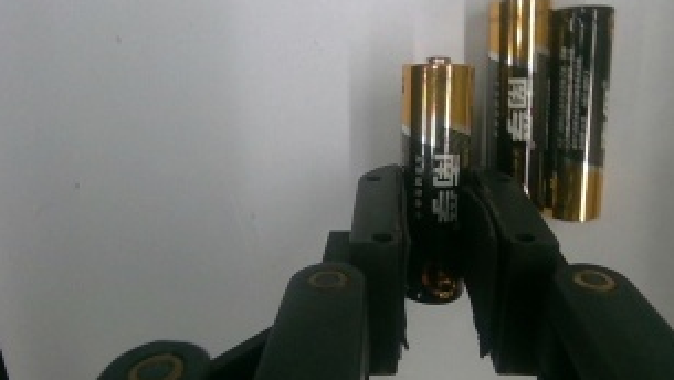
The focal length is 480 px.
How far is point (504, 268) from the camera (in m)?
0.074
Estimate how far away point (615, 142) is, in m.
0.125
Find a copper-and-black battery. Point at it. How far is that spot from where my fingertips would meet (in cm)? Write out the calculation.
Where the fingertips would meet: pixel (432, 222), depth: about 11.2 cm
Copper-and-black battery: pixel (436, 80), depth: about 8.4 cm
Ahead = object depth - fingertip depth = 8.4 - 11.2 = -2.8 cm
Right of the fingertips: about -0.2 cm
Down from the fingertips: about -2.6 cm
Straight-line distance = sqrt(ahead^2 + right^2 + down^2) = sqrt((-2.8)^2 + (-0.2)^2 + (-2.6)^2) = 3.8 cm
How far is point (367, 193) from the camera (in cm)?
8.9
